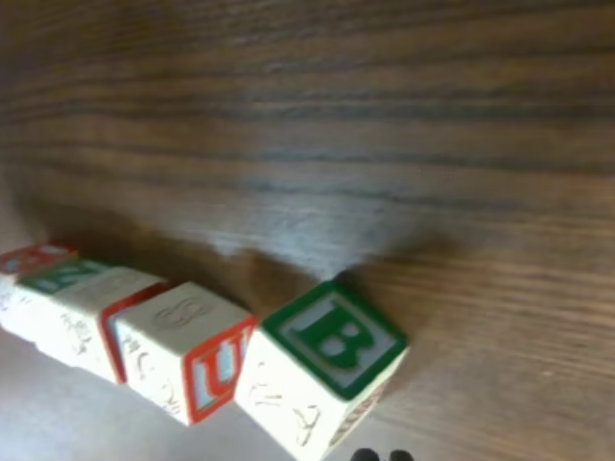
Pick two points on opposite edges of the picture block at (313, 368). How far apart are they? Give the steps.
Actual span ≈ 4.2 cm
Opposite edges: (261, 426), (370, 306)
Span in pixels = √((370 − 261)² + (426 − 306)²) = 162 px
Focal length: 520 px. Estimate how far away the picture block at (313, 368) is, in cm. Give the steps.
Depth = focal length × actual span ÷ span in pixels = 520 × 4.2 ÷ 162 = 13.5 cm
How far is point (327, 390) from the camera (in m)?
0.116
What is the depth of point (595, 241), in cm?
10.0
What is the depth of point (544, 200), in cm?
10.2
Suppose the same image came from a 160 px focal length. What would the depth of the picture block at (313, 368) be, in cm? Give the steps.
Depth = focal length × actual span ÷ span in pixels = 160 × 4.2 ÷ 162 = 4.1 cm
